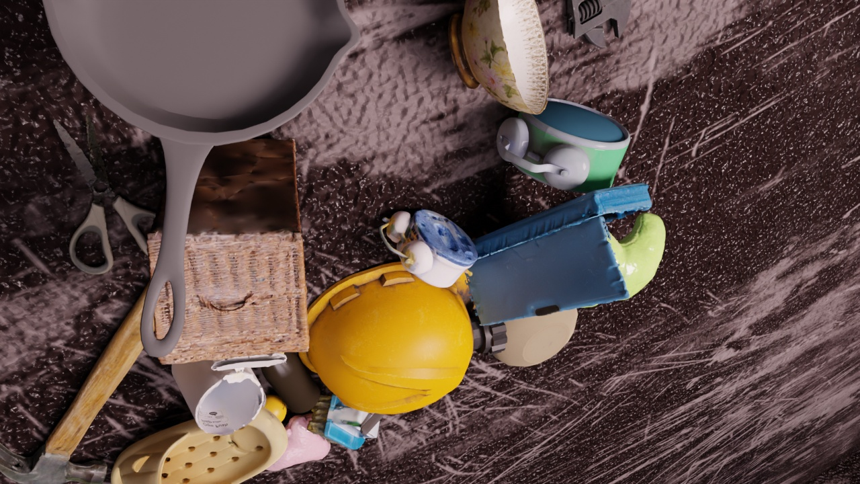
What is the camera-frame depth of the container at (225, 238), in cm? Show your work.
Edge pixels: (234, 143), (234, 356)
Actual size parallel to the image plane ≈ 18.2 cm
Apparent size = 356 - 143 = 213 px
Focal length ≈ 620 px
Distance from the camera = focal length · actual size / apparent size = 620 · 18.2 / 213 = 53.0 cm
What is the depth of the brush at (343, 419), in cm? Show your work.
Edge pixels: (314, 406), (376, 437)
Actual size parallel to the image plane ≈ 9.5 cm
Apparent size = √((376 - 314)² + (437 - 406)²) = 69 px
Distance from the camera = focal length · actual size / apparent size = 620 · 9.5 / 69 = 85.4 cm
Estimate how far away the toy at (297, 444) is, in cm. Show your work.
Edge pixels: (267, 470), (330, 443)
Actual size parallel to the image plane ≈ 9.4 cm
Apparent size = √((330 - 267)² + (470 - 443)²) = 69 px
Distance from the camera = focal length · actual size / apparent size = 620 · 9.4 / 69 = 84.5 cm
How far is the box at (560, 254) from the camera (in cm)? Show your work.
Edge pixels: (475, 240), (650, 207)
Actual size parallel to the image plane ≈ 20.0 cm
Apparent size = √((650 - 475)² + (240 - 207)²) = 178 px
Distance from the camera = focal length · actual size / apparent size = 620 · 20.0 / 178 = 69.7 cm
